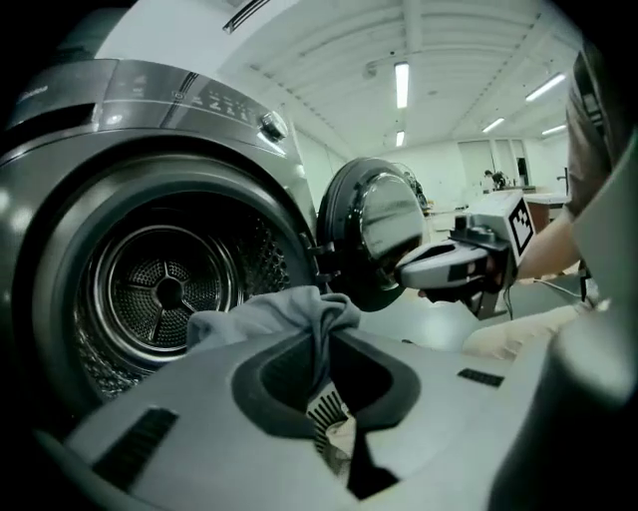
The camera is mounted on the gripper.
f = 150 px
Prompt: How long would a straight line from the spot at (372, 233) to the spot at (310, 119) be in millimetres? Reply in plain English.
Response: My estimate is 3270 mm.

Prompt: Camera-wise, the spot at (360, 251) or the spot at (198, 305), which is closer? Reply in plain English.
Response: The spot at (360, 251) is the nearer one.

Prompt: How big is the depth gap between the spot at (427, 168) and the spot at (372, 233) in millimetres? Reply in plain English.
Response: It's 3745 mm deeper.

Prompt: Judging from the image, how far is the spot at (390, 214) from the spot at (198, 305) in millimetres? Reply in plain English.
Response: They're about 735 mm apart.

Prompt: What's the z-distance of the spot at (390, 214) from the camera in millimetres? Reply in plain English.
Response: Depth: 375 mm.

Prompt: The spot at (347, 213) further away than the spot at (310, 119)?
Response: no

